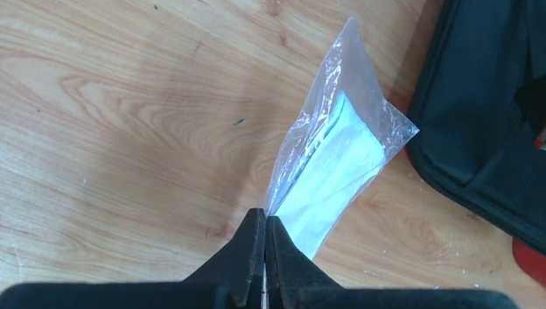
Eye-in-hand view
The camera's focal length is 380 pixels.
closer to camera: the spot at (237,87) or the spot at (291,209)? Answer: The spot at (291,209)
closer to camera: the spot at (534,282) or the spot at (513,168)? Answer: The spot at (513,168)
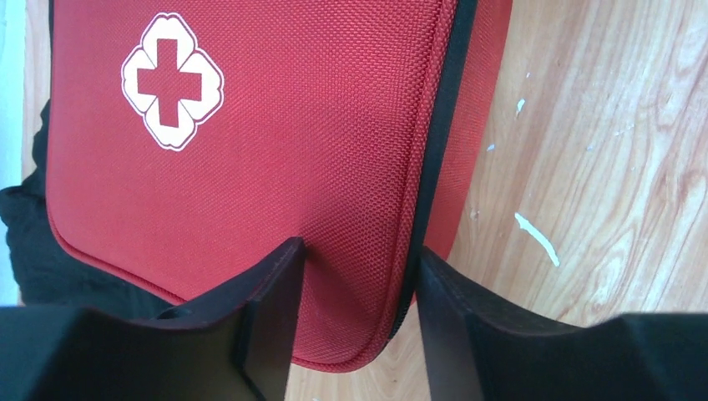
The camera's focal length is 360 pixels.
closer to camera: the spot at (112,171) or the spot at (366,180)? Answer: The spot at (366,180)
closer to camera: the spot at (271,318) or the spot at (540,159)? Answer: The spot at (271,318)
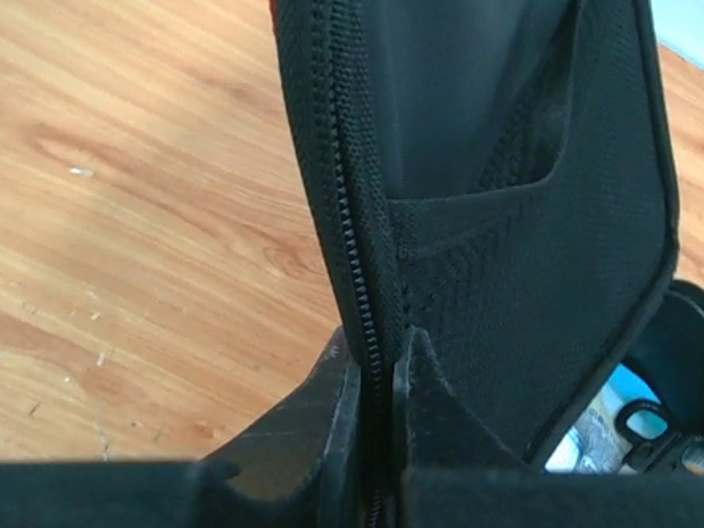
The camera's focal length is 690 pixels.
closer to camera: the spot at (388,369) or the spot at (404,447)? Answer: The spot at (404,447)
closer to camera: the spot at (703,48) or the spot at (315,267)? Answer: The spot at (315,267)
